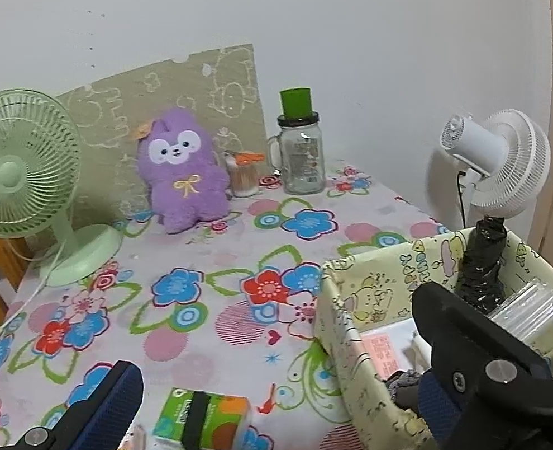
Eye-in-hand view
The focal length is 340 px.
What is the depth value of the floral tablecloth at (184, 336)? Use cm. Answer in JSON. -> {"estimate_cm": 35.5}
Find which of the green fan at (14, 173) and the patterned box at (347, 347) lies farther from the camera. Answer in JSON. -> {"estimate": "green fan"}
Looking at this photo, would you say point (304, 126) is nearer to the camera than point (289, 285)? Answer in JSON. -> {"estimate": false}
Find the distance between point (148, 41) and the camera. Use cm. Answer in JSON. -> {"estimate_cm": 54.1}
